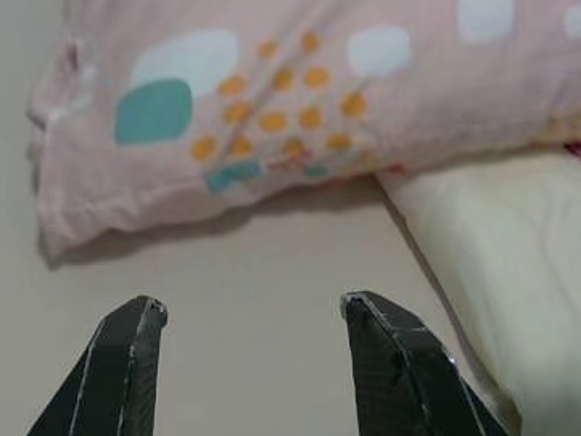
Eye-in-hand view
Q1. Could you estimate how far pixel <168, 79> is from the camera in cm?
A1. about 41.0 centimetres

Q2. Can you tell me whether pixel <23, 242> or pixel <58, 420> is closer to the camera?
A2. pixel <58, 420>

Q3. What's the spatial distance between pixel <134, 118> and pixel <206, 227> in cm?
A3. about 10.1 centimetres

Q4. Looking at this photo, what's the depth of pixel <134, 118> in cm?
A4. about 40.6 centimetres

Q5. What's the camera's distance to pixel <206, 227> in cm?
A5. about 47.0 centimetres

